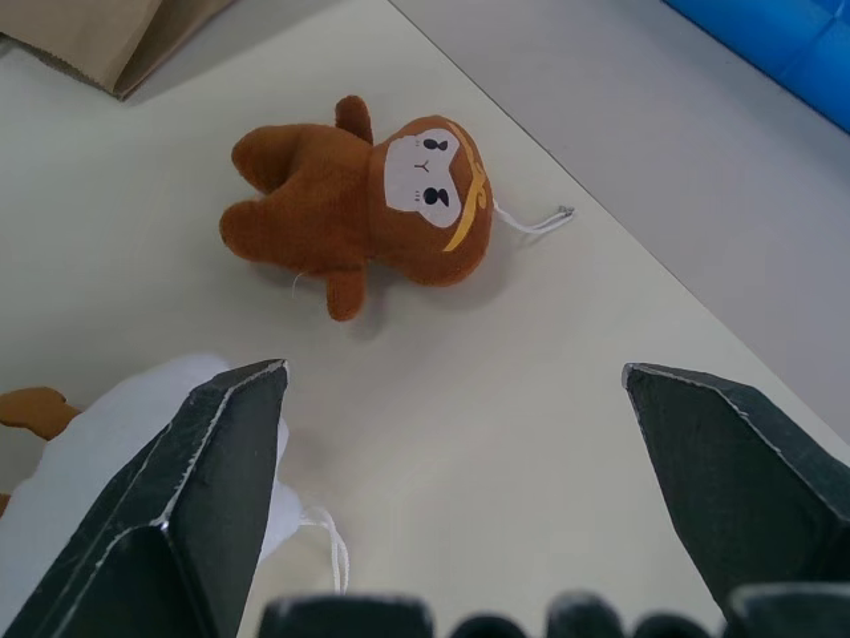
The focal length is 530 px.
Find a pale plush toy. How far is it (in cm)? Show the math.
Location: (405, 202)
Edges: (230, 248), (483, 162)
Apparent size = √((483 - 230)² + (248 - 162)²) = 267 px
Real size ≈ 10.8 cm
Distance from the camera = focal length · real size / apparent size = 530 · 10.8 / 267 = 21.4 cm
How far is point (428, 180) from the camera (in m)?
0.206
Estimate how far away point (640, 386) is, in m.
0.099
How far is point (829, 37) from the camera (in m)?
0.304
